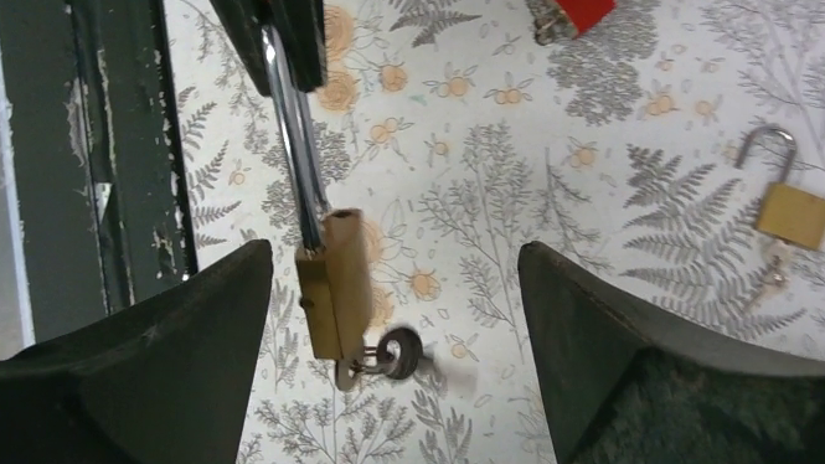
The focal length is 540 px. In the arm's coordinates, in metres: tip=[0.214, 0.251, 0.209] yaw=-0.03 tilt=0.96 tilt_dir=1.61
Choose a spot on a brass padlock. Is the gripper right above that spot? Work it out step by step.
Brass padlock: at (797, 212)
Going straight down, the gripper lands at: (435, 240)
Gap right in the picture ≈ 0.219 m
Gap up in the picture ≈ 0.015 m
Picture right, in the arm's axes = (cos(yaw), sin(yaw)) = (cos(-0.03), sin(-0.03)) = (1.000, -0.030)
Picture up, in the arm's axes = (-sin(yaw), cos(yaw)) = (0.030, 1.000)
Move = gap right · picture right + gap up · picture up = 0.219 · (1.000, -0.030) + 0.015 · (0.030, 1.000) = (0.219, 0.008) m
New position = tip + move = (0.214, 0.251) + (0.219, 0.008) = (0.433, 0.259) m
Distance to move = √(0.219² + 0.008²) = 0.219 m
Lined up (within 0.02 m)? 0.219 ≥ 0.02, so no
